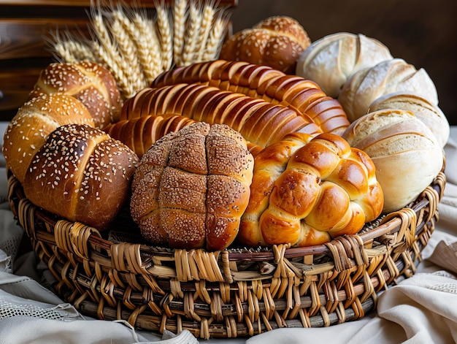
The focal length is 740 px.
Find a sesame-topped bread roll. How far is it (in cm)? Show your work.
Location: (193, 188)
Opposite edges: (155, 243), (232, 129)
Span in the image = √((232 - 155)² + (243 - 129)²) = 138 px
Physical span ≈ 12.4 cm
Depth = focal length × physical span / span in the image = 740 × 12.4 / 138 = 66.5 cm
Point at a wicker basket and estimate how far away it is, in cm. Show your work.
Location: (227, 274)
Opposite edges: (52, 270), (413, 270)
Span in the image = 413 - 52 = 361 px
Physical span ≈ 32.9 cm
Depth = focal length × physical span / span in the image = 740 × 32.9 / 361 = 67.4 cm
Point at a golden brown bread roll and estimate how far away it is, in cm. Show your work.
Location: (221, 111)
Opposite edges: (128, 99), (319, 127)
Span in the image = √((319 - 128)² + (127 - 99)²) = 193 px
Physical span ≈ 21.3 cm
Depth = focal length × physical span / span in the image = 740 × 21.3 / 193 = 81.7 cm
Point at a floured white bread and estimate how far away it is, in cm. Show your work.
Location: (398, 153)
Opposite edges: (372, 112), (420, 192)
Span in the image = √((420 - 372)² + (192 - 112)²) = 93 px
Physical span ≈ 9.5 cm
Depth = focal length × physical span / span in the image = 740 × 9.5 / 93 = 75.6 cm
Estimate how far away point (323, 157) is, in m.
0.67
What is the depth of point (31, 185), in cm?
72.8
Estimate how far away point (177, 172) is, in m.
0.67
